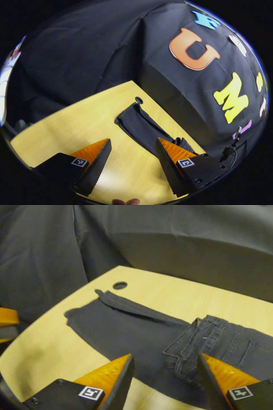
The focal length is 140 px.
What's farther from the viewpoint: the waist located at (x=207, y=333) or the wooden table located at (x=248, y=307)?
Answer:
the wooden table
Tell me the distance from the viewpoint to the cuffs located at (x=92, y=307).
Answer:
396 mm
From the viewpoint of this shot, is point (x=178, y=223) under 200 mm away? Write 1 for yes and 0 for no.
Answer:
0
